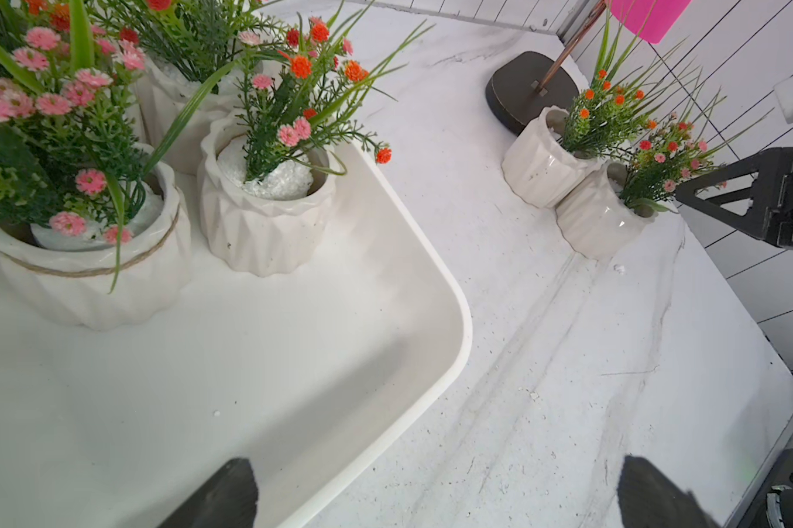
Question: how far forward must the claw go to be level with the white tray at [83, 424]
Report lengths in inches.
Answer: 3.6 in in the pointing direction.

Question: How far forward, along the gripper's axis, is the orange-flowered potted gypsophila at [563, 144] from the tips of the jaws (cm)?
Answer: The orange-flowered potted gypsophila at [563, 144]: 39.8 cm.

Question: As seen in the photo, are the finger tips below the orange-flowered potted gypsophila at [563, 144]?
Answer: Yes.

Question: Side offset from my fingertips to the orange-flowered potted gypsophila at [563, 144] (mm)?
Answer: About 156 mm right.

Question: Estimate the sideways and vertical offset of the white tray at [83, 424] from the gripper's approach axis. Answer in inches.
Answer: It's 7.6 in left and 3.6 in down in the gripper's frame.

